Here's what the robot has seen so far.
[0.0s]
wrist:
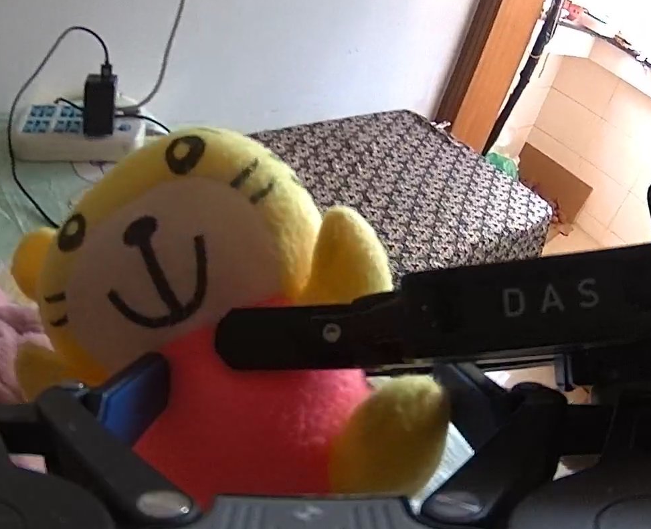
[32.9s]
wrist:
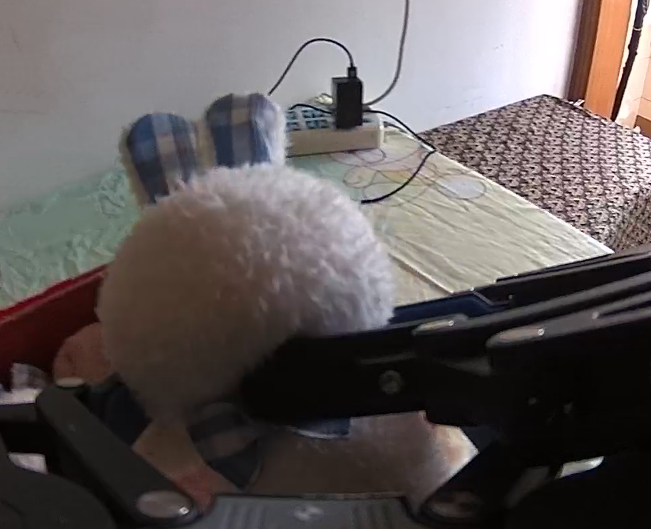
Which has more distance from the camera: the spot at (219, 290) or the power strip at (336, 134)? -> The power strip at (336, 134)
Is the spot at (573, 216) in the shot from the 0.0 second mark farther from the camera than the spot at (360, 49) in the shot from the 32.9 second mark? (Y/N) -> Y
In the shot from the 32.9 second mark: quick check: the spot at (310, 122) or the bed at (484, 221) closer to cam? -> The bed at (484, 221)
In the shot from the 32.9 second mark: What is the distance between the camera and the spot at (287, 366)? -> 10.5 cm
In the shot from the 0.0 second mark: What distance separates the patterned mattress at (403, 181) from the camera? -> 96.5 cm
